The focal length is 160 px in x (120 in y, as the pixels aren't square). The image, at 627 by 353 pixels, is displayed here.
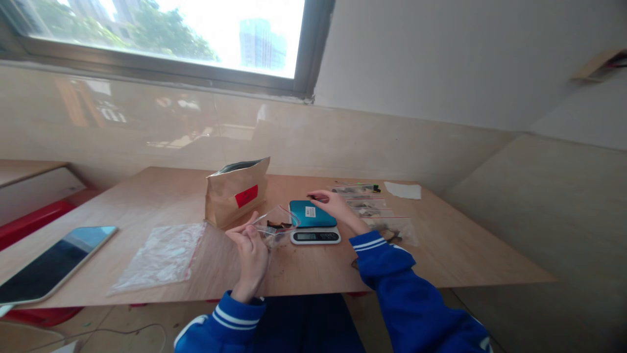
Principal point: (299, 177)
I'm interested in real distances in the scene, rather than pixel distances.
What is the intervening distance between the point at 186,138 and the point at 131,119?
0.887 meters

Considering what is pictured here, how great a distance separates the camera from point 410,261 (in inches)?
10.19

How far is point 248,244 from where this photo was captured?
0.894 feet

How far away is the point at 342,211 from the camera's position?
33.6 centimetres

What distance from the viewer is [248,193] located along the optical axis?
387mm

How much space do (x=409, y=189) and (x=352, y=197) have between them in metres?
0.324

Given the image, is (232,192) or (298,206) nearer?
(232,192)

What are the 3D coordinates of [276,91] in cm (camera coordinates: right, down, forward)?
(-7.2, -35.7, 48.9)

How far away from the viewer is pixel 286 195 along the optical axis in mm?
581

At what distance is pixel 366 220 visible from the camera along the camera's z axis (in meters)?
0.456

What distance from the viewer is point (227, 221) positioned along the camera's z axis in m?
0.421

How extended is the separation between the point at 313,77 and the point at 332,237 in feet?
2.025

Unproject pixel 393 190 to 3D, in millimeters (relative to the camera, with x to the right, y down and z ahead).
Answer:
(411, 74, 687)

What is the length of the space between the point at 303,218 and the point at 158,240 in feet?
1.129

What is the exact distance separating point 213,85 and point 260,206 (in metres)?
0.504

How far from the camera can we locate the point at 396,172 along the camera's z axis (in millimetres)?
739

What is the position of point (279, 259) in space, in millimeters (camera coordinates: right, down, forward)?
(-45, 246, 353)

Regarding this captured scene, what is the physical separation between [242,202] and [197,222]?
6.01 inches

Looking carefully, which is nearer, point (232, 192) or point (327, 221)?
point (232, 192)

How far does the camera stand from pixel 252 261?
0.854ft
